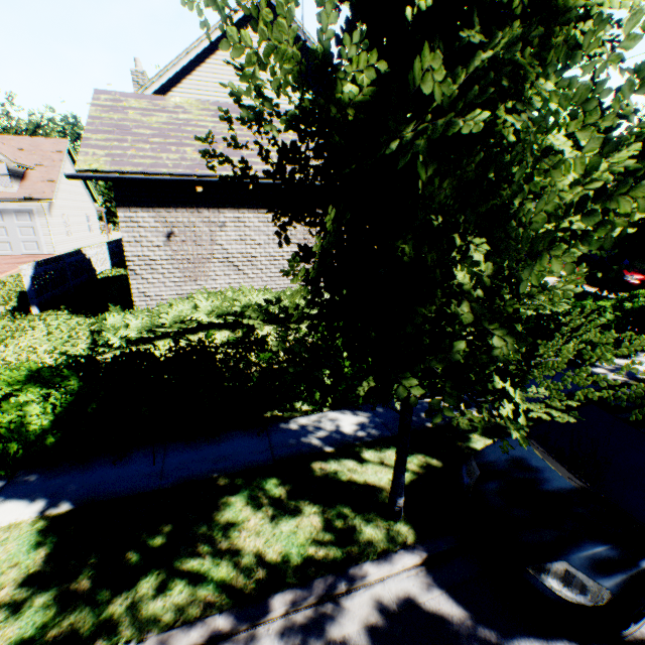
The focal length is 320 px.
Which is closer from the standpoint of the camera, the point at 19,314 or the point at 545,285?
the point at 545,285

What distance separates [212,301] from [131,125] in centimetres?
501

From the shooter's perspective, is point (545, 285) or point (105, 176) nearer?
point (545, 285)

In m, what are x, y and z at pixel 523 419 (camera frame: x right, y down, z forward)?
(1.98, 0.96, 3.17)

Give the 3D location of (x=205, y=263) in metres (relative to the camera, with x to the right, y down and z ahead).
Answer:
(-3.16, -1.59, 8.67)

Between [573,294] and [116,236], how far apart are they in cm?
4566

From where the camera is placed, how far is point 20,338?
8258mm

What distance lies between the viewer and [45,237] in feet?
70.3

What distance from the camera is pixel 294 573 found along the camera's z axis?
371 cm

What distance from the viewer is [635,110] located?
2.27 metres

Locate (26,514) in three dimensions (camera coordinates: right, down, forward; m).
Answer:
(-4.07, 2.64, 4.44)

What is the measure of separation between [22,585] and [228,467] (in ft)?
8.31

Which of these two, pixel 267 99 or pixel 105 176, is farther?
pixel 105 176

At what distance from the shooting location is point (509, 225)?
212 cm

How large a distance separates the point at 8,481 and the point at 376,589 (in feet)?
18.4

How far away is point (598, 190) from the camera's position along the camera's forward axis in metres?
1.06

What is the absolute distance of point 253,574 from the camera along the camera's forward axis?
3703 millimetres

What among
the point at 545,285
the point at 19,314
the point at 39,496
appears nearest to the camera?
the point at 545,285

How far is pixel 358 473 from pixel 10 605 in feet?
14.1

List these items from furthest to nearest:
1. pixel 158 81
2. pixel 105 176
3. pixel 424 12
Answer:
1. pixel 158 81
2. pixel 105 176
3. pixel 424 12

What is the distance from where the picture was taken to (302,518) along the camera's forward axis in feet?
14.4

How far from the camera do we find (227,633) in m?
3.24

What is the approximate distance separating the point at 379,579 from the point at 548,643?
1.69 meters
